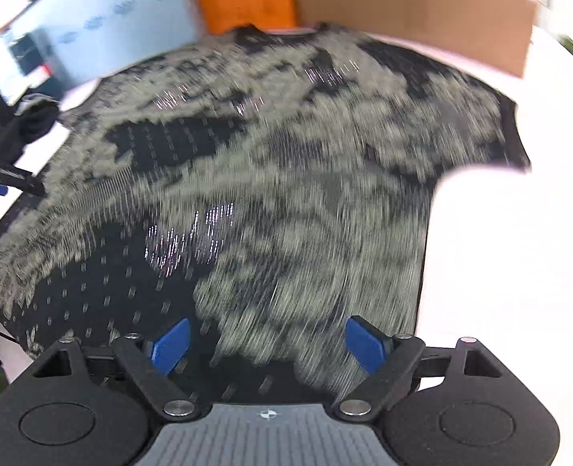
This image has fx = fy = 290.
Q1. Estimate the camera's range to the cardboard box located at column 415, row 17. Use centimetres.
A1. Roughly 36.5 centimetres.

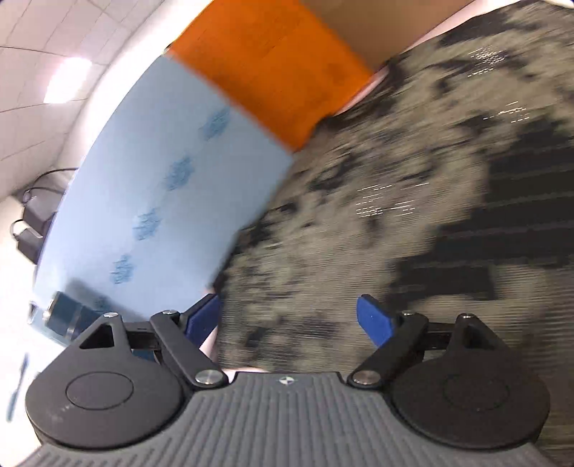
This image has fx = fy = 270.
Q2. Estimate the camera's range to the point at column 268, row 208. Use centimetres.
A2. Roughly 42.7 centimetres.

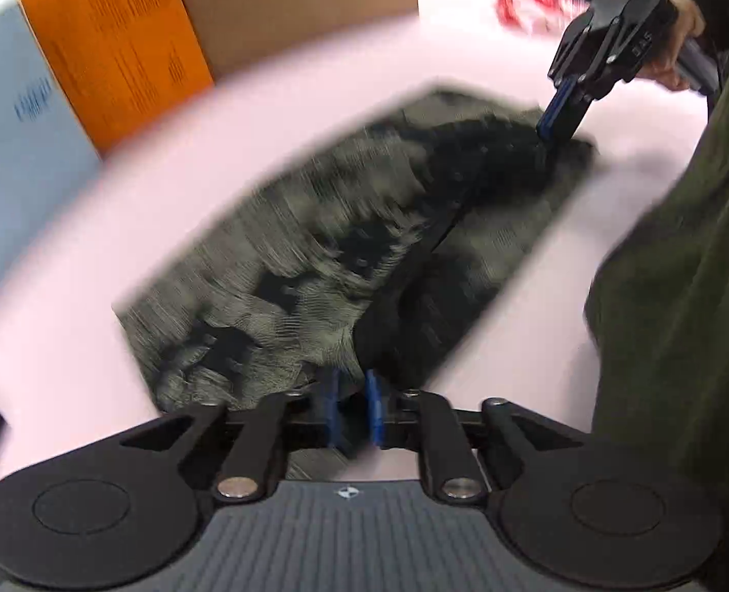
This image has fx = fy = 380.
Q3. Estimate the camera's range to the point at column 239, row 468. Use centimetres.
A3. Roughly 6.6 centimetres.

